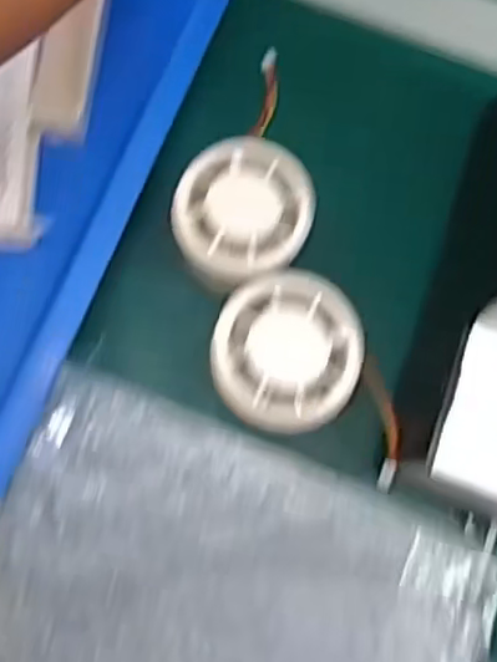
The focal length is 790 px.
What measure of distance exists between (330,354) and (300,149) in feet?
0.504

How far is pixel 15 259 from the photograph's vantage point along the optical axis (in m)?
0.365

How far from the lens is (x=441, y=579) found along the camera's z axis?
36.5 cm

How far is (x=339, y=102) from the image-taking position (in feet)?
1.378

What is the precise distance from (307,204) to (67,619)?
197mm

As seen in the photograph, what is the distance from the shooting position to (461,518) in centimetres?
36.8

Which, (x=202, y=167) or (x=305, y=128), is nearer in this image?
(x=202, y=167)

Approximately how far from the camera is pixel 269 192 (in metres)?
0.331

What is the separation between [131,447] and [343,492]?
93mm

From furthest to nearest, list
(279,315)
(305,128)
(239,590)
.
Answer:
1. (305,128)
2. (239,590)
3. (279,315)

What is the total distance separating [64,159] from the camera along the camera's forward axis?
1.235ft

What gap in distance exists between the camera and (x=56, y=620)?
346mm

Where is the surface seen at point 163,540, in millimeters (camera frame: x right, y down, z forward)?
(-37, 85, 354)

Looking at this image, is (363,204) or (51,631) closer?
(51,631)

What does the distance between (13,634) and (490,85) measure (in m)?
0.339

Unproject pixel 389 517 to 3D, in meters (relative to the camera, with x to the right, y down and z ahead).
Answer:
(0.058, 0.076, 0.366)

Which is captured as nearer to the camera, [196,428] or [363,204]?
[196,428]

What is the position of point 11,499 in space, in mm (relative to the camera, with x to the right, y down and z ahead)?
(-102, 70, 349)

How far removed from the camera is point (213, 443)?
0.363m

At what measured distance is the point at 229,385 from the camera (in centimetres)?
31.6

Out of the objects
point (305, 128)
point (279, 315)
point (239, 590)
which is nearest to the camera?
point (279, 315)

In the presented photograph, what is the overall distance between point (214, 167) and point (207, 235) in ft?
0.100

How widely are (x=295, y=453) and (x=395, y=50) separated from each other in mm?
213
